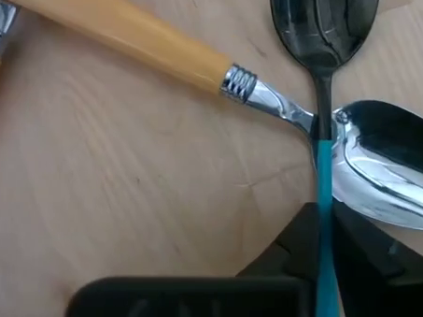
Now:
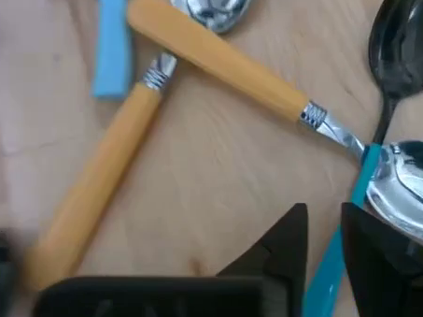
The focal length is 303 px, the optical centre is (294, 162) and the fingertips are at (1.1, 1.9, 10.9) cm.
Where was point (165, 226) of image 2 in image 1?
[17, 246]
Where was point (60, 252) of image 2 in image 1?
out of view
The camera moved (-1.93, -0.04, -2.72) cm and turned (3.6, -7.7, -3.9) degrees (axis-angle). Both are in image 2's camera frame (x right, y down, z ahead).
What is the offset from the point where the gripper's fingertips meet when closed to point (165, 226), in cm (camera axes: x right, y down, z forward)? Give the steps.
Same point in image 1: (17, 246)
Lens distortion: small
Corrected for the turn = (17, 246) rotated by (-3.6, 7.7, 3.9) degrees = (75, 241)
Parallax in x = 75 - 165 = -90 px
Pixels from centre = 75 - 294 = -219 px
Depth = (focal length * move right - pixels from centre * move ahead) / parallax = (303 * (-1.93) - (-219) * (-2.72)) / (-90) = (-584.79 - 595.68) / (-90) = -1180.47 / (-90) = 13.1 cm
Right of the camera = (x - centre x) * depth / focal length = (165 - 294) * 13.1 / 303 = -5.6 cm
Down from the camera = (y - centre y) * depth / focal length = (226 - 162) * 13.1 / 303 = 2.8 cm
From the fingertips = (right, down, depth) - fingertips = (-5.6, 2.8, 13.1) - (1.1, 1.9, 10.9) = (-6.7, 0.9, 2.2) cm
Between the fingers? no
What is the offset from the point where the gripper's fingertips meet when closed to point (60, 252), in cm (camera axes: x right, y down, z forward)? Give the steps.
Same point in image 1: out of view, so can't triangulate
Estimated depth: about 12.5 cm
Right of the camera: about -9.8 cm
Down from the camera: about 3.8 cm
From the fingertips = (right, down, depth) - fingertips = (-9.8, 3.8, 12.5) - (1.1, 1.9, 10.9) = (-10.9, 1.9, 1.6) cm
Between the fingers? no
